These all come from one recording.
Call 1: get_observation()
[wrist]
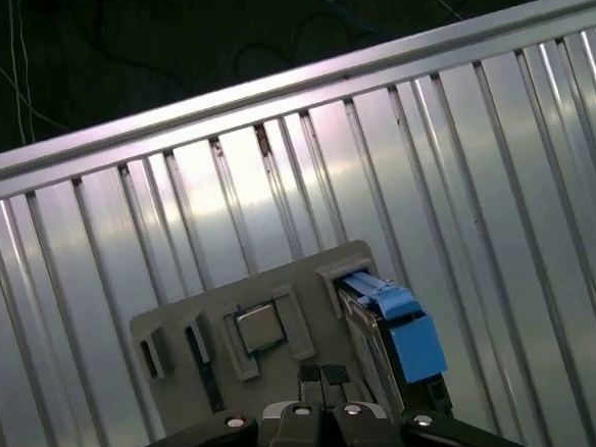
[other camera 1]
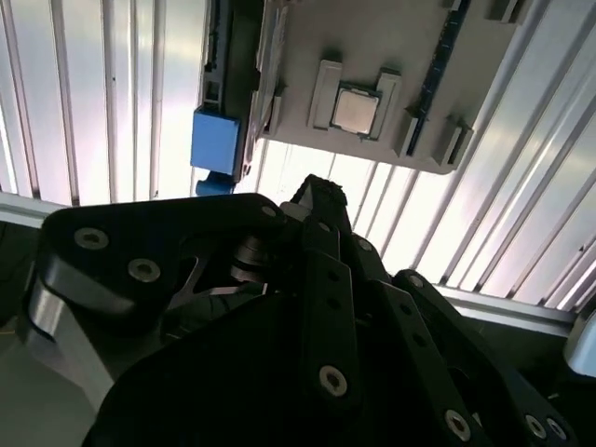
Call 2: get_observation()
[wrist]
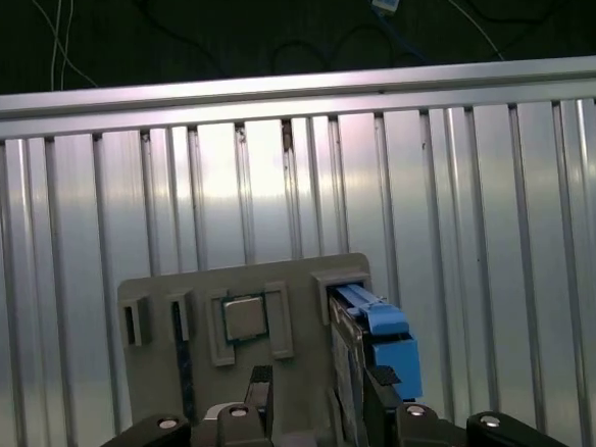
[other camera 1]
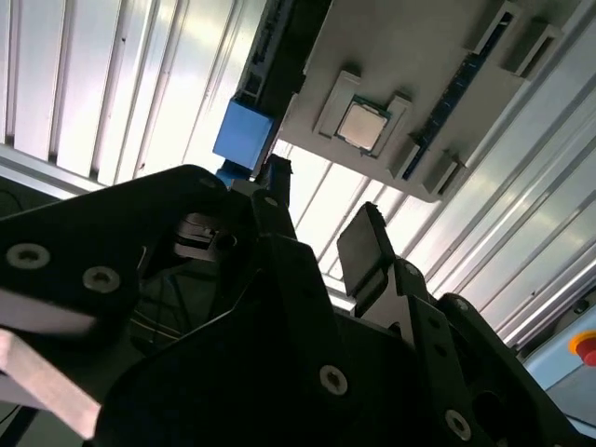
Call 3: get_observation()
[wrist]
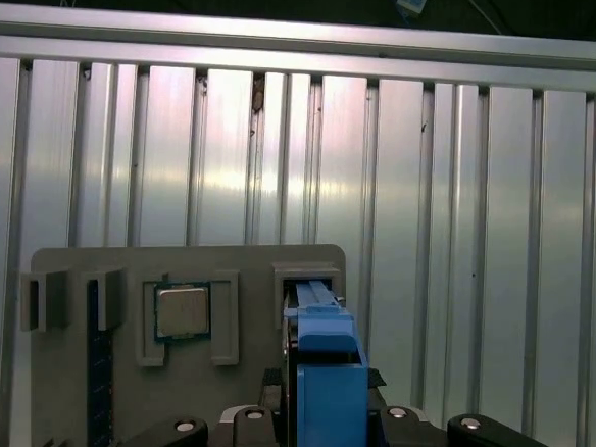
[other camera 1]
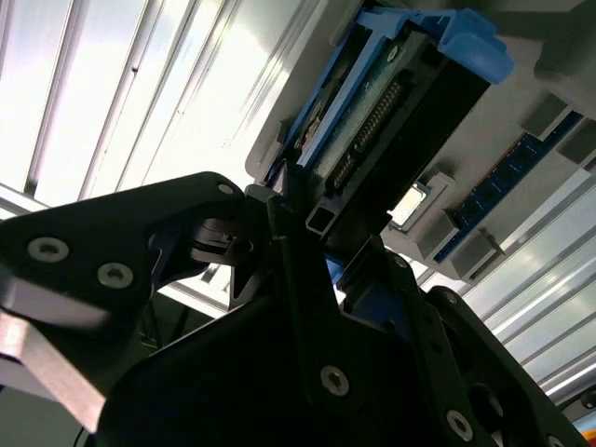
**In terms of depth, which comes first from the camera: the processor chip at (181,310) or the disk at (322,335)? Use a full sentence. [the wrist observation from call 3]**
When the processor chip at (181,310) and the disk at (322,335) are compared by distance to the camera, the closer is the disk.

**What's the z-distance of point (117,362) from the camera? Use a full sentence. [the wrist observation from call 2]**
From where the picture was taken, point (117,362) is about 33.4 centimetres away.

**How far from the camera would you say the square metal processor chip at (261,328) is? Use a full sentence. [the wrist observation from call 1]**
The distance from the camera to the square metal processor chip at (261,328) is 32.3 centimetres.

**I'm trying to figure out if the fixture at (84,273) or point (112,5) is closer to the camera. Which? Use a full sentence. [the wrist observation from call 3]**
Comparing the fixture at (84,273) with point (112,5), the nearer to the camera is the fixture at (84,273).

